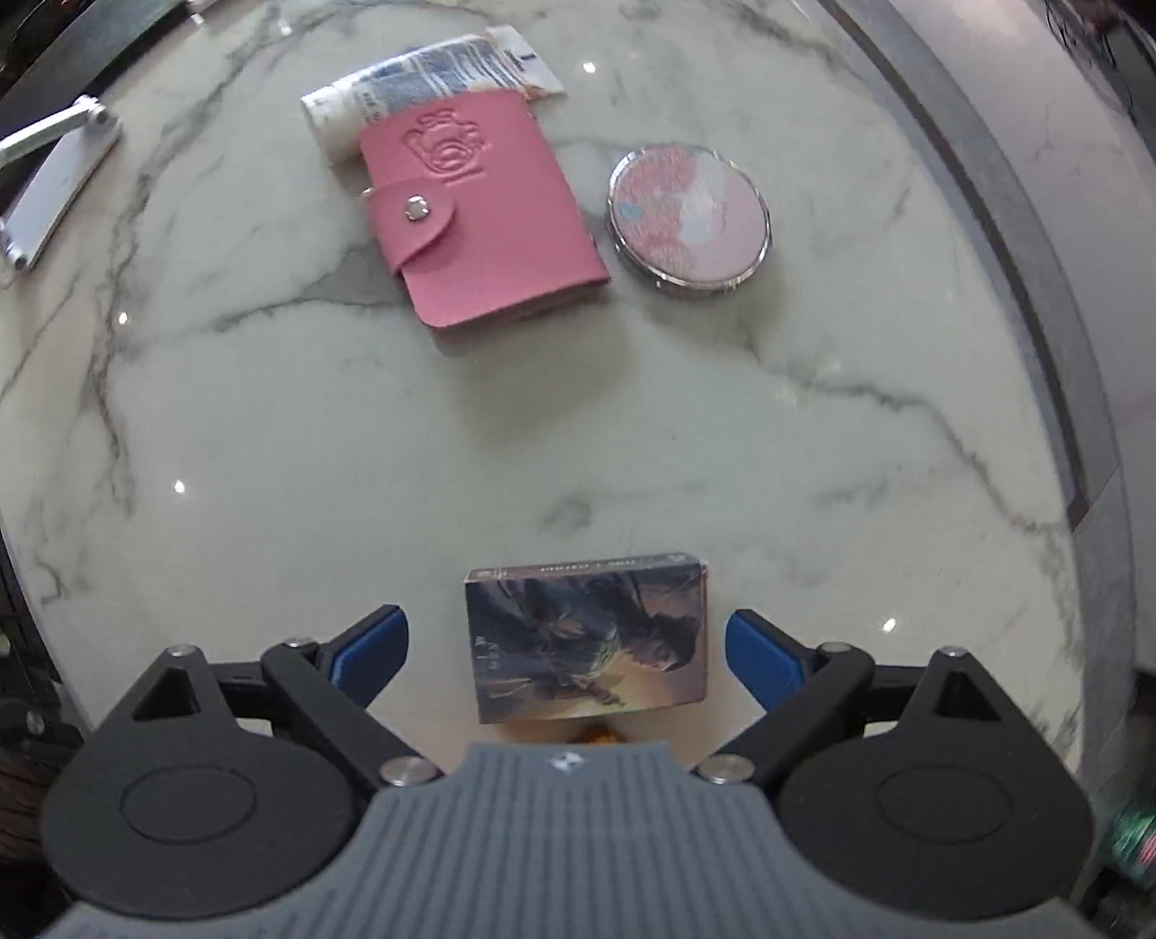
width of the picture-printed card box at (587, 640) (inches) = 2.0
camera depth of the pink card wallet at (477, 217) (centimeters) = 17.2
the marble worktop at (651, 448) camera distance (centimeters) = 20.1
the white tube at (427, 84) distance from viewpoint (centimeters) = 18.1
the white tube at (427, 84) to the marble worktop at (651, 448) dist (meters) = 0.194
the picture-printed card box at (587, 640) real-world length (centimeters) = 7.6
